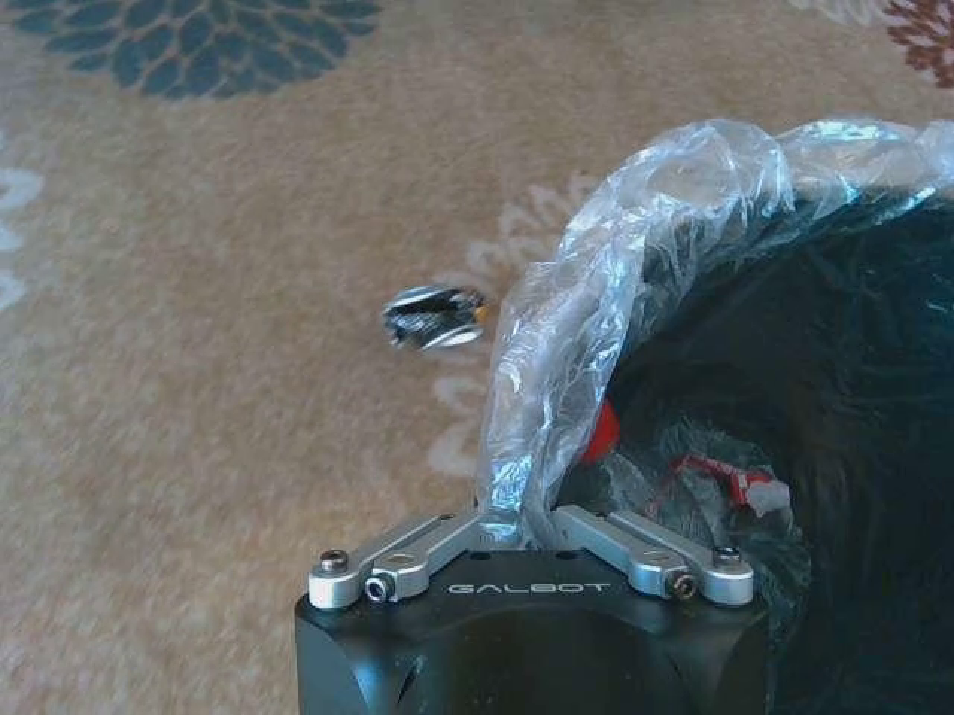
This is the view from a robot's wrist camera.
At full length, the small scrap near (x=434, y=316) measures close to 79 mm.
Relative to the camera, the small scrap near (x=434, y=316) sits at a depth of 435 mm.
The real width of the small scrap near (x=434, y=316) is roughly 47 mm.
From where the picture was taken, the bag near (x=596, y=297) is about 167 mm away.
